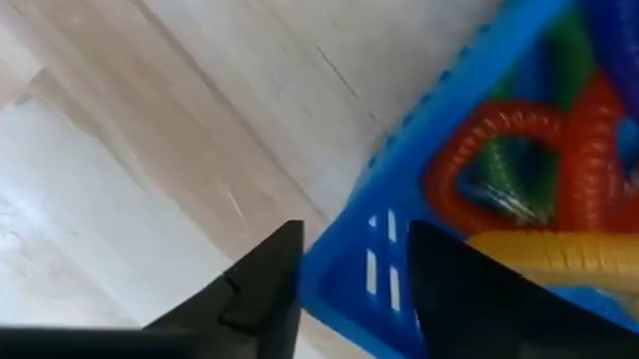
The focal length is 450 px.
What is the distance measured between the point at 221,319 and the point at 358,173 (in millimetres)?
83

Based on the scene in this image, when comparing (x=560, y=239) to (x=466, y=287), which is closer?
(x=466, y=287)

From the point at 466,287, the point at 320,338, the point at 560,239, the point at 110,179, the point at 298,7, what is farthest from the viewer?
the point at 320,338

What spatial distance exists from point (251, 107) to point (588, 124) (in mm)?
87

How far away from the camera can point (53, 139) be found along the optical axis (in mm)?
137

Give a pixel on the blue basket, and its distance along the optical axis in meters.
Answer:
(478, 75), 0.077 meters

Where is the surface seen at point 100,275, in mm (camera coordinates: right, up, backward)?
(-75, -33, -155)

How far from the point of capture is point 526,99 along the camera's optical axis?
0.385ft

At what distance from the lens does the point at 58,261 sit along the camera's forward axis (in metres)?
0.154

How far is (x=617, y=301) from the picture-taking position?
13.7 cm

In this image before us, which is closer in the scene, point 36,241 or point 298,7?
point 298,7

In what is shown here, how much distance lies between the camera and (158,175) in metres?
0.140

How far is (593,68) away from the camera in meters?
0.105

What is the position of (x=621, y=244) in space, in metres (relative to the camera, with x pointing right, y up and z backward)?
(0.065, -0.014, -0.098)

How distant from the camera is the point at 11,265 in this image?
155 millimetres

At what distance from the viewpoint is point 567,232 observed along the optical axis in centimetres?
10.2

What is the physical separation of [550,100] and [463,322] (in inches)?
2.71

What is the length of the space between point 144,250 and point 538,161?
0.123m
